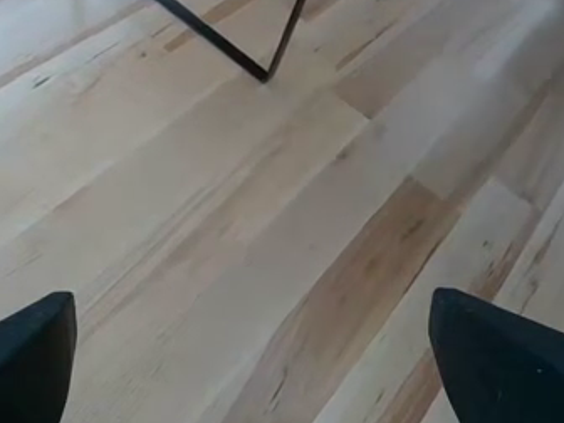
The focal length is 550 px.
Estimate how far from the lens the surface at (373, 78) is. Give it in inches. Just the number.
16.8
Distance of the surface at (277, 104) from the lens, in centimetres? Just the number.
38.2
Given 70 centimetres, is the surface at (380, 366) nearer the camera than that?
yep
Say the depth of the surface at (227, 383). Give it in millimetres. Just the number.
272
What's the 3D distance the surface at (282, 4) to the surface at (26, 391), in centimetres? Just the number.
41.3
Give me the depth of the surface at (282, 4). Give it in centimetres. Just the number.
44.1
